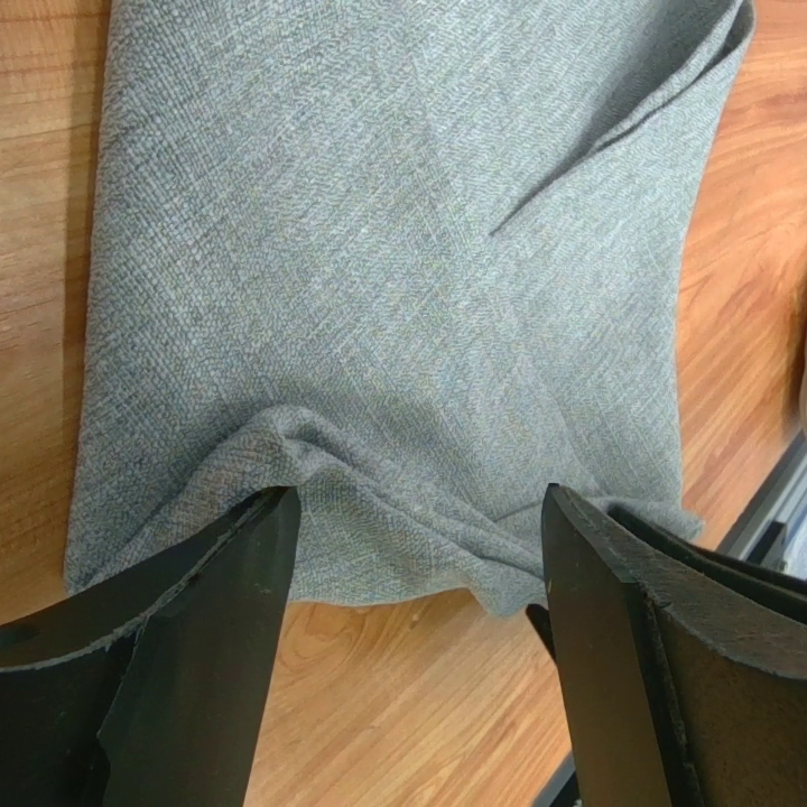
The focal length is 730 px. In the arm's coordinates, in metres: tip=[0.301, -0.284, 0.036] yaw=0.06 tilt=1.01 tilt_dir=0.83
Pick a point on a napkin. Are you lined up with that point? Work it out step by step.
Napkin: at (396, 252)
Where the gripper would land if it went straight down: (335, 477)
Offset right in the picture ≈ 0.024 m
Offset up in the picture ≈ 0.050 m
Picture right, in the arm's axes = (cos(yaw), sin(yaw)) = (cos(0.06), sin(0.06)) = (0.998, 0.060)
Picture up, in the arm's axes = (-sin(yaw), cos(yaw)) = (-0.060, 0.998)
Move = offset right × picture right + offset up × picture up = 0.024 × (0.998, 0.060) + 0.050 × (-0.060, 0.998) = (0.021, 0.051) m
Target = tip + move = (0.301, -0.284) + (0.021, 0.051) = (0.322, -0.233) m
Distance to move = √(0.021² + 0.051²) = 0.055 m
Lined up (within 0.02 m)? 0.055 ≥ 0.02, so no
